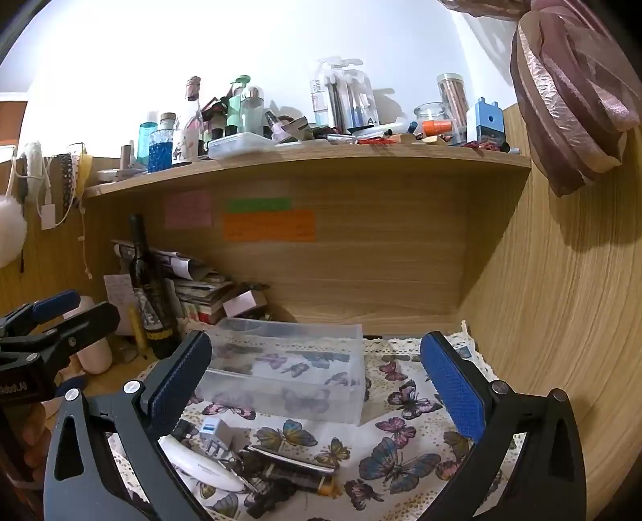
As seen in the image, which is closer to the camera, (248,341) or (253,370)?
(253,370)

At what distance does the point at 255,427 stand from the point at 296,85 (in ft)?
2.048

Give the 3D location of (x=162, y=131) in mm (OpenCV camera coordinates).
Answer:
(-260, -215, 310)

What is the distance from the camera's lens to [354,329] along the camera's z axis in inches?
16.44

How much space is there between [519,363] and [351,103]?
1.639 ft

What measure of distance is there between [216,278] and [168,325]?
0.484 feet

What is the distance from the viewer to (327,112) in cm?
39.9

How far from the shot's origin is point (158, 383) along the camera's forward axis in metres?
0.062

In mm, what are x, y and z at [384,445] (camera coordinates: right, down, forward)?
(80, 229, 239)

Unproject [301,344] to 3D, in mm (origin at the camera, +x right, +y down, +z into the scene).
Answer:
(-38, 164, 466)

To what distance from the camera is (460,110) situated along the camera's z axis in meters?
0.329

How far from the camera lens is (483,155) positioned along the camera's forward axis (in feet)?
0.744

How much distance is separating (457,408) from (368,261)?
43.4cm

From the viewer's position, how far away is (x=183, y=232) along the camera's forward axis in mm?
539

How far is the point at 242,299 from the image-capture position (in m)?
0.477

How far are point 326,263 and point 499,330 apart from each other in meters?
0.350

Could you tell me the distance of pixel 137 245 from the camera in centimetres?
36.8

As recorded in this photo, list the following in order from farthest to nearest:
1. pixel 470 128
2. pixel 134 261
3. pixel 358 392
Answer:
pixel 134 261
pixel 470 128
pixel 358 392

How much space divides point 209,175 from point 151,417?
340 millimetres

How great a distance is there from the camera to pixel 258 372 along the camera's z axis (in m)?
0.391

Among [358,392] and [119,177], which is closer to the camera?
[358,392]

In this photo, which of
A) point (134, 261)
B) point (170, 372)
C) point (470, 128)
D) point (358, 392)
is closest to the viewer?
point (170, 372)

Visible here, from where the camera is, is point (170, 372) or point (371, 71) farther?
point (371, 71)
